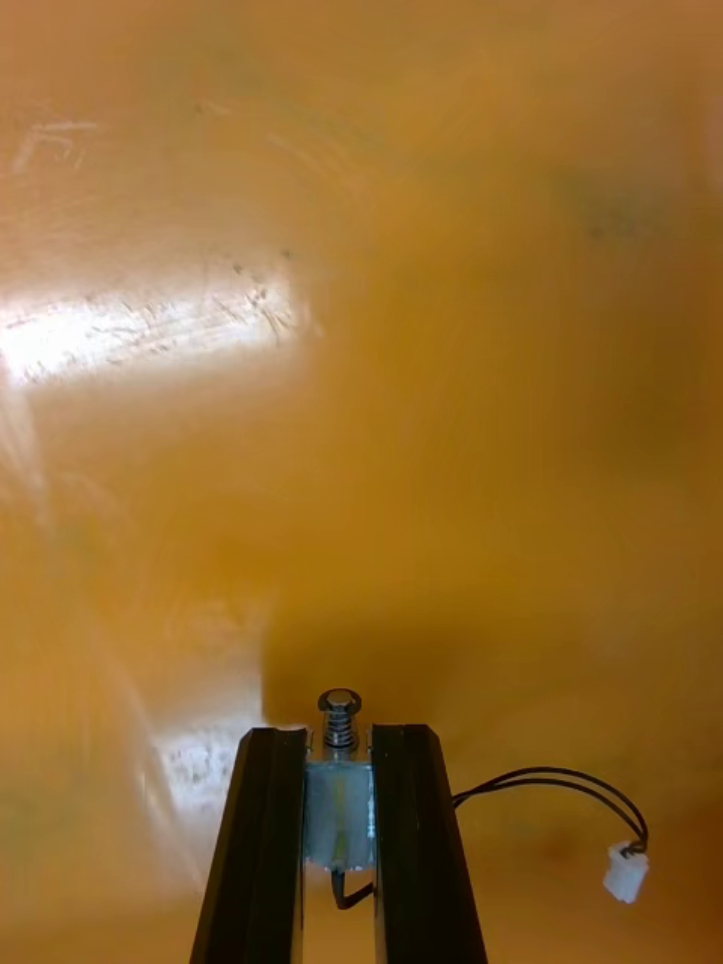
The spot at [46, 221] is 0 centimetres above the work surface.
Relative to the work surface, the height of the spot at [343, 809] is 2 centimetres.
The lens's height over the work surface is 10 centimetres.
